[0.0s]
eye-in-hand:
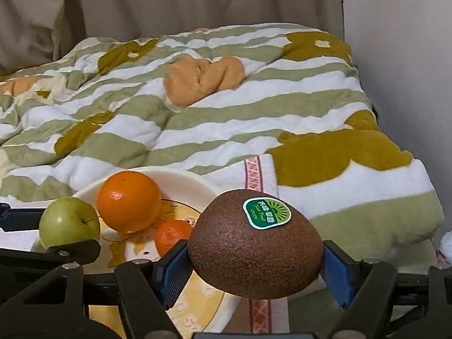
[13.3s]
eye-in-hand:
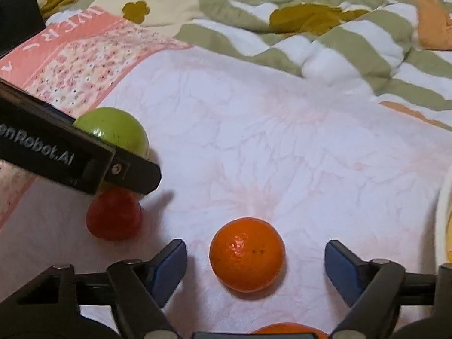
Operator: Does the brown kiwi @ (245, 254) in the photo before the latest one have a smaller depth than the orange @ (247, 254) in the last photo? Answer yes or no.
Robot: yes
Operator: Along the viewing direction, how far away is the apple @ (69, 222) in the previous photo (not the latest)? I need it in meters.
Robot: 0.214 m
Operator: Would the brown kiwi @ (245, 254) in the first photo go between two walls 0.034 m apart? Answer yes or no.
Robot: no
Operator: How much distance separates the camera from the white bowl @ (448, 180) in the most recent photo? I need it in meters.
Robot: 0.160 m
